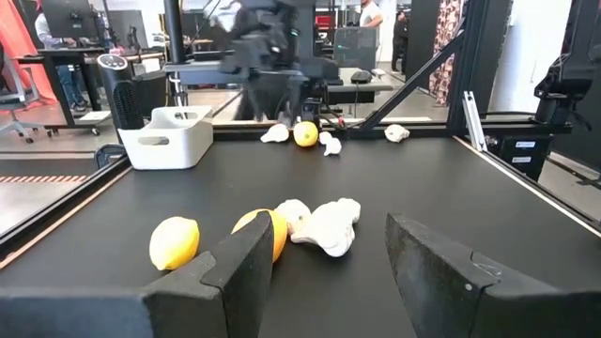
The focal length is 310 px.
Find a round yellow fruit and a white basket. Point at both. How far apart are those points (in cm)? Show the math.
Round yellow fruit: at (305, 131), depth ≈ 67.6 cm
White basket: at (165, 145), depth ≈ 58.1 cm
Difference across the image ≈ 27.2 cm
Depth difference = 67.6 - 58.1 = 9.5 cm
Total distance = √(difference across the image² + depth difference²) = √(27.2² + 9.5²) = 28.8 cm
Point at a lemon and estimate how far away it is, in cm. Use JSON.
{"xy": [176, 234], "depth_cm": 32.9}
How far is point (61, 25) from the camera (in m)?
3.453
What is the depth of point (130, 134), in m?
0.578
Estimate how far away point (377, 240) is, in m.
0.378
